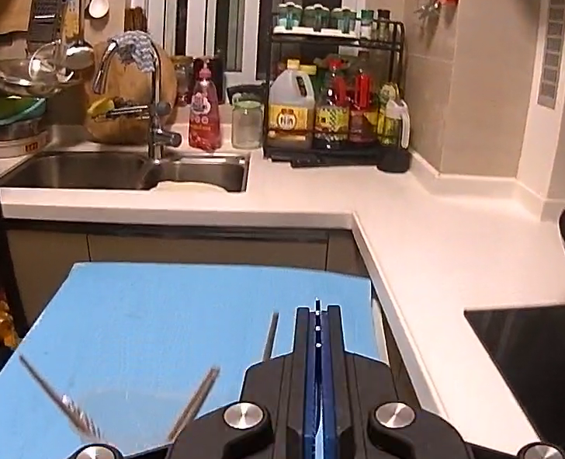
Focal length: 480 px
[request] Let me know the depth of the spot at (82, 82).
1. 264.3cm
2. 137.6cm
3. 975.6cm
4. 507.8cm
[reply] 2.
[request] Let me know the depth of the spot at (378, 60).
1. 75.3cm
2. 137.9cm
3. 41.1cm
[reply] 2.
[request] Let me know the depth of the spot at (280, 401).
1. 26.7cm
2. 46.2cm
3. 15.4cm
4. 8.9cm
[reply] 4.
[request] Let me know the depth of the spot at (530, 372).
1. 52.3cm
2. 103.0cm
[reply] 1.
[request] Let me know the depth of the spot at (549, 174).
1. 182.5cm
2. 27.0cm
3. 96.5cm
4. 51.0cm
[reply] 3.
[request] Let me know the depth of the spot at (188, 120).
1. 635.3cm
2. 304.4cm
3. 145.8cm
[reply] 3.
